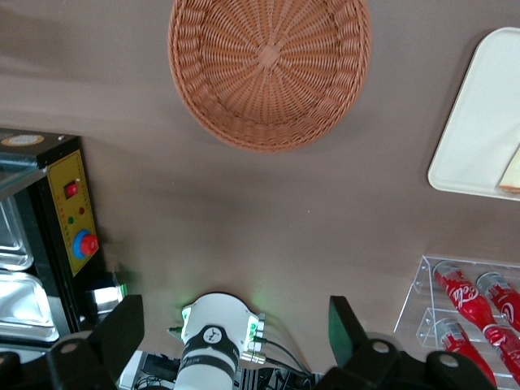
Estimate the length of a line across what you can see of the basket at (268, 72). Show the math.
Actual size: about 28.5 cm
Edge pixels: (173, 76), (365, 76)
Apparent size = 365 - 173 = 192 px
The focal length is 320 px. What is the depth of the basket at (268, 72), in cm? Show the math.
Distance = focal length * actual size / apparent size = 320 * 28.5 / 192 = 47.5 cm
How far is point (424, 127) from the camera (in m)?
0.54
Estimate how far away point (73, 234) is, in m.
0.59
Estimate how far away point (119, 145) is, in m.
0.59
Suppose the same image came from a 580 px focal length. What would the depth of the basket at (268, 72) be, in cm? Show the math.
Distance = focal length * actual size / apparent size = 580 * 28.5 / 192 = 86.1 cm
